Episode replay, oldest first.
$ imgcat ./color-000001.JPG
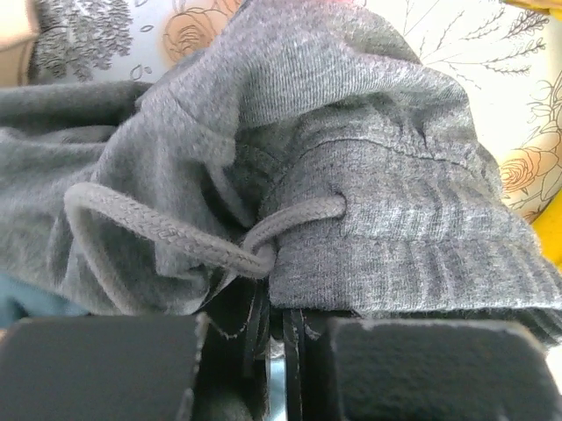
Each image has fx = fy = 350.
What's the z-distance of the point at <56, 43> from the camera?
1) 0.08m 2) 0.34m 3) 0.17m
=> 3
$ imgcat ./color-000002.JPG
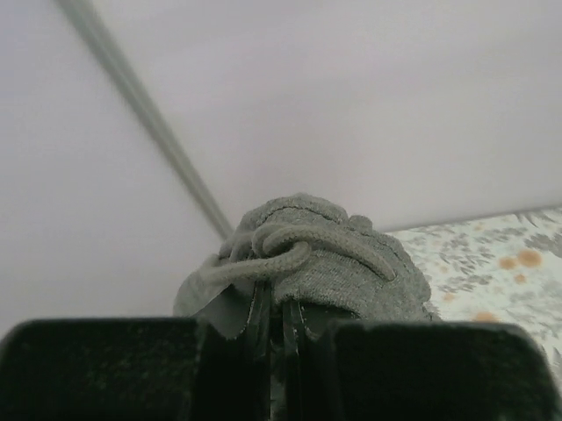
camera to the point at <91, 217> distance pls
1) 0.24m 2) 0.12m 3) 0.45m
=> 3
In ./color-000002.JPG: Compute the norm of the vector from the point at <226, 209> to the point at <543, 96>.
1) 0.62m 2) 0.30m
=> 1
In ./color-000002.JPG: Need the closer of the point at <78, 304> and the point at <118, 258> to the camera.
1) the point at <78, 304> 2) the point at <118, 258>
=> 1
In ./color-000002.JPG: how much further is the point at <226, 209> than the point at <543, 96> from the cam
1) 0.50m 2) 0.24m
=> 2
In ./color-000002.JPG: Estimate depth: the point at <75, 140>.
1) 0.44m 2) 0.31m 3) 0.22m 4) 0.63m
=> 1
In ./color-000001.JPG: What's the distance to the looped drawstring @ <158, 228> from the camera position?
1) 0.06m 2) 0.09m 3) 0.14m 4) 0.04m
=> 2
